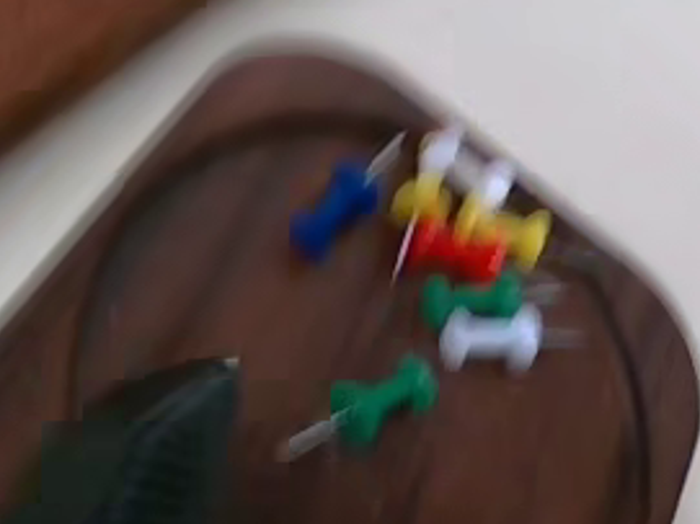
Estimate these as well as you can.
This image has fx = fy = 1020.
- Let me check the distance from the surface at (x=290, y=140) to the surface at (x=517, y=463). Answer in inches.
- 2.2 inches.
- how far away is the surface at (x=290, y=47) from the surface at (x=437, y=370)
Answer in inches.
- 2.0 inches.
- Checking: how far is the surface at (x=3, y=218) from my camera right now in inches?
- 5.2 inches.
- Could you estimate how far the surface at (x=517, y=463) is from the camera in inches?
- 5.6 inches.
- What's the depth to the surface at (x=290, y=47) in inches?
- 6.0 inches.
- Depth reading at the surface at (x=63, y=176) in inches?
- 5.5 inches.
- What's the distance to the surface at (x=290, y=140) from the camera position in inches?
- 5.8 inches.
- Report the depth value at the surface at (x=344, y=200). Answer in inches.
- 5.7 inches.
